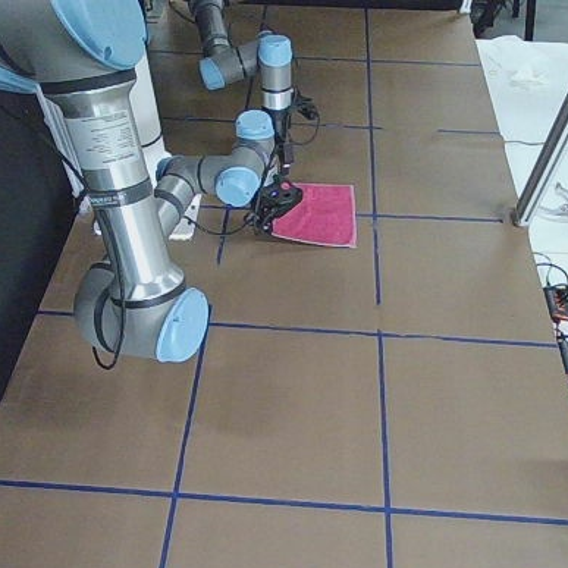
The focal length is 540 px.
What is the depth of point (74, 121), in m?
0.663
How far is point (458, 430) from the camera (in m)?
1.099
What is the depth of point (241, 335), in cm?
123.2
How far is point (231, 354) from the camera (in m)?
1.199
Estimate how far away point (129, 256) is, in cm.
75.9
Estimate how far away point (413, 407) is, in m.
1.128
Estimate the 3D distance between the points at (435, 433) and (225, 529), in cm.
45.4
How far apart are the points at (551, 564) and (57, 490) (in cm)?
90.4
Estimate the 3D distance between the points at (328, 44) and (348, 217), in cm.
93.2
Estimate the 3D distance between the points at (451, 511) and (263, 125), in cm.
82.5
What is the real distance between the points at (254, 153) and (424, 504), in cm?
75.0
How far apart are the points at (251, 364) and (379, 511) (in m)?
0.406
